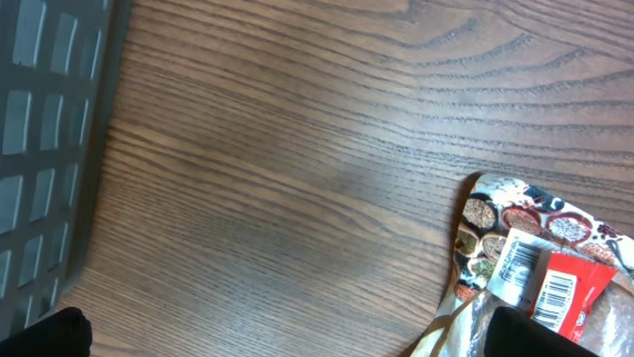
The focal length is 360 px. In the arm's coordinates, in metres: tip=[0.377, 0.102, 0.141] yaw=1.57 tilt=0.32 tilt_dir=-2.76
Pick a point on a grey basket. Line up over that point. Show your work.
Grey basket: pixel (13, 51)
Where the gripper would land: (306, 218)
Error right in the picture ~ -0.108 m
Error up in the picture ~ 0.082 m
Picture right, in the arm's axes = (cos(yaw), sin(yaw)) = (cos(1.57), sin(1.57)) = (0.001, 1.000)
Picture up, in the arm's axes = (-sin(yaw), cos(yaw)) = (-1.000, 0.001)
Move = error right * picture right + error up * picture up = -0.108 * (0.001, 1.000) + 0.082 * (-1.000, 0.001) = (-0.082, -0.108) m
Goal = tip + move = (0.377, 0.102) + (-0.082, -0.108) = (0.295, -0.006) m
Length of the move = sqrt((-0.082)**2 + (-0.108)**2) = 0.136 m
Lined up already (within 0.02 m)? 0.136 >= 0.02, so no
